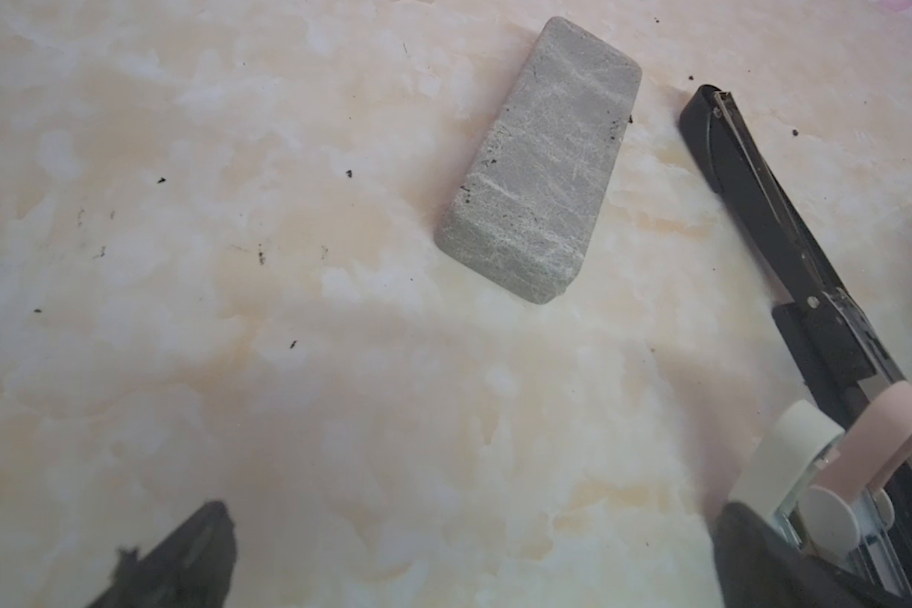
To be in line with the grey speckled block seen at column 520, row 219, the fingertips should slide 25mm right.
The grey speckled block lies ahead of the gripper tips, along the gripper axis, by 143mm.
